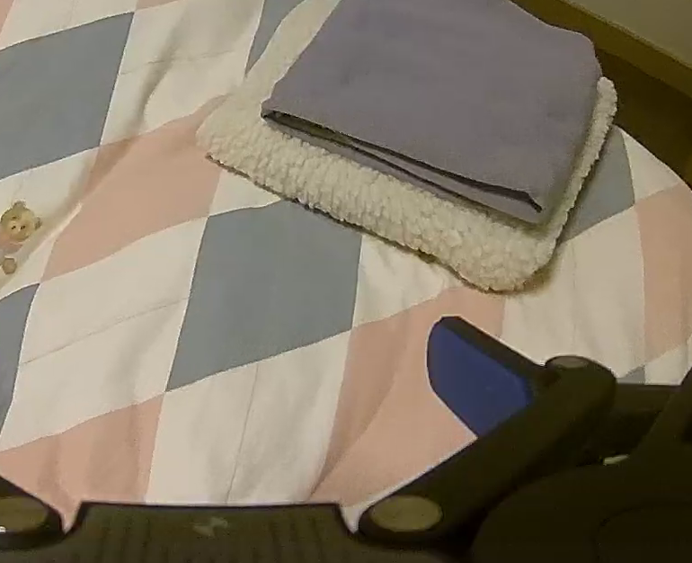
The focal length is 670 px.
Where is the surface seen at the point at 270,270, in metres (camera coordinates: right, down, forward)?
(-0.056, -0.008, 0.505)

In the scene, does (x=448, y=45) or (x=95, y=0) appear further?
(x=95, y=0)

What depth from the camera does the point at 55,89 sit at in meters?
0.542

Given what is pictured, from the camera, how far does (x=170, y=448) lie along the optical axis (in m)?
0.445

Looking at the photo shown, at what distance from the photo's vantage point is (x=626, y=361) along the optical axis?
0.476 metres

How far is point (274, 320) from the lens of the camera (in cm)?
48.8

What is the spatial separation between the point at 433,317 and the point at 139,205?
0.250m

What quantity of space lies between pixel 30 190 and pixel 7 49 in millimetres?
144

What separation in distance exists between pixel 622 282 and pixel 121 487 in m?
0.403

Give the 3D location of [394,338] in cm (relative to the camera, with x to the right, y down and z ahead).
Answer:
(3.6, 4.3, 50.1)

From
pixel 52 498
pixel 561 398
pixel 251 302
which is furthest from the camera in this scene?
pixel 251 302

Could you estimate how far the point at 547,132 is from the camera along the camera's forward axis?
0.454 m

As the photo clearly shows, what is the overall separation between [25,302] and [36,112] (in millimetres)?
177

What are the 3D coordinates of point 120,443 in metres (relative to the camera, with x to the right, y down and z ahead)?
(-0.151, 0.117, 0.444)

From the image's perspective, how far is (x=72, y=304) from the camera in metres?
0.485

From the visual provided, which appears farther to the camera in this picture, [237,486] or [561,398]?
[237,486]

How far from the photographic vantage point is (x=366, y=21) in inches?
19.64

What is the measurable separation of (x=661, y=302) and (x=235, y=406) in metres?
0.339

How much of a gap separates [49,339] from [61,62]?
0.849 feet

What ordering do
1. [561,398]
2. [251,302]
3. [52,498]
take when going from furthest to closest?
[251,302] → [52,498] → [561,398]

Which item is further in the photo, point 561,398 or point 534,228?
point 534,228

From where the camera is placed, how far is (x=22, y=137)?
1.735 feet

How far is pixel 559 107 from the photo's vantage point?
470 millimetres
